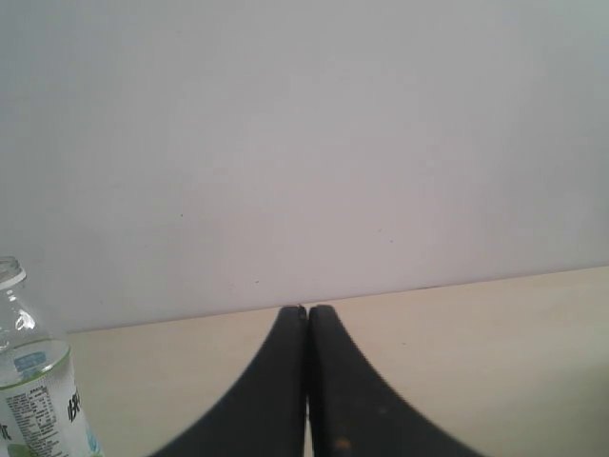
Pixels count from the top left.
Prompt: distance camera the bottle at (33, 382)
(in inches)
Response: 14.0 in

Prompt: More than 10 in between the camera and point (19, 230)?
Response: Yes

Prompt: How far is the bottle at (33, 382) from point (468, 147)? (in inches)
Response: 23.0 in

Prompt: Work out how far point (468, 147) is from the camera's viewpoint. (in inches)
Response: 26.5 in

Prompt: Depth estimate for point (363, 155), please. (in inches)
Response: 26.3 in

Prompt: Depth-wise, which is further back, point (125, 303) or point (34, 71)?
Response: Point (125, 303)

